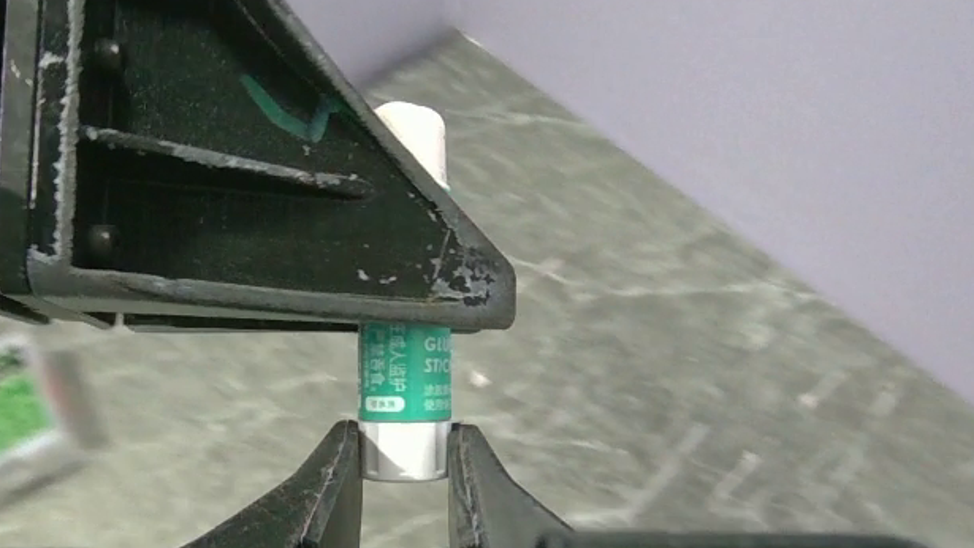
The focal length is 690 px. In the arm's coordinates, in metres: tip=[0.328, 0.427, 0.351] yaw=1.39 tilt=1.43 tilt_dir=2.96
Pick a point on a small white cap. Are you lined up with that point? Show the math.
Small white cap: pixel (404, 447)
Spot straight below the gripper: (411, 439)
Gap right in the image ≈ 0.000 m
Gap up in the image ≈ -0.008 m
Image right, in the arm's axes = (cos(yaw), sin(yaw)) = (cos(1.39), sin(1.39)) = (0.180, 0.984)
Image up, in the arm's axes = (-sin(yaw), cos(yaw)) = (-0.984, 0.180)
Move = gap right · image right + gap up · image up = 0.000 · (0.180, 0.984) + (-0.008) · (-0.984, 0.180) = (0.008, -0.001) m
Target = tip + move = (0.328, 0.427) + (0.008, -0.001) = (0.336, 0.426) m
Length of the move = √(0.008² + (-0.001)²) = 0.008 m
Lined up (within 0.02 m)? 0.008 < 0.02, so yes
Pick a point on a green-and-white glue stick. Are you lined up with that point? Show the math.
Green-and-white glue stick: pixel (404, 349)
Spot straight below the gripper: (411, 439)
Gap right in the image ≈ 0.001 m
Gap up in the image ≈ 0.008 m
Image right, in the arm's axes = (cos(yaw), sin(yaw)) = (cos(1.39), sin(1.39)) = (0.180, 0.984)
Image up, in the arm's axes = (-sin(yaw), cos(yaw)) = (-0.984, 0.180)
Move = gap right · image right + gap up · image up = 0.001 · (0.180, 0.984) + 0.008 · (-0.984, 0.180) = (-0.008, 0.002) m
Target = tip + move = (0.328, 0.427) + (-0.008, 0.002) = (0.320, 0.429) m
Length of the move = √((-0.008)² + 0.002²) = 0.008 m
Lined up (within 0.02 m)? 0.008 < 0.02, so yes
